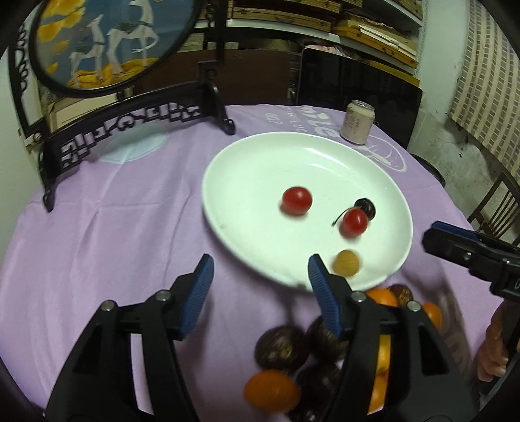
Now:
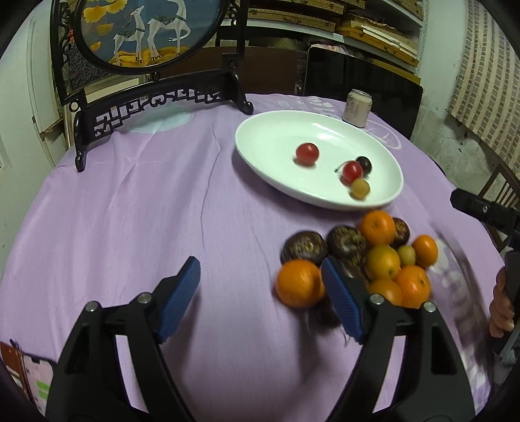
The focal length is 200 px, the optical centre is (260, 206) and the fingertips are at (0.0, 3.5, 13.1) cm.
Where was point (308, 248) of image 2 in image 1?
[285, 353]
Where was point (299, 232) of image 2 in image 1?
[277, 328]
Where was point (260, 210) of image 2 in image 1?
[232, 287]
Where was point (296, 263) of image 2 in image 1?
[269, 376]
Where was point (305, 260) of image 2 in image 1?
[279, 372]
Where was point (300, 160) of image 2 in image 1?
[288, 210]
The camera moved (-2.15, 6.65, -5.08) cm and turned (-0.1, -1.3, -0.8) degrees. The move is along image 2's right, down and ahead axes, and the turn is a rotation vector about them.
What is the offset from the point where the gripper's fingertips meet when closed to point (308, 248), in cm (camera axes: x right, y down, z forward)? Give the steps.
Match in image 1: (285, 353)
Lens distortion: too large to triangulate
Estimated depth ≈ 16.1 cm
Right of the camera ≈ 4.0 cm
Down from the camera ≈ 3.5 cm
From the fingertips = (right, down, depth) − fingertips = (4.0, 3.5, 16.1) − (0.0, 3.5, 13.1) = (4.0, 0.0, 3.0) cm
Between the fingers? no
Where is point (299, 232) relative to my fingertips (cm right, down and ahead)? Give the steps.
Match in image 1: (277, 328)
Lens distortion: too large to triangulate
Estimated depth ≈ 17.3 cm
Right of the camera ≈ 3.5 cm
Down from the camera ≈ 2.4 cm
From the fingertips = (right, down, depth) − fingertips = (3.5, 2.4, 17.3) − (0.0, 3.5, 13.1) = (3.5, -1.1, 4.2) cm
Between the fingers? no
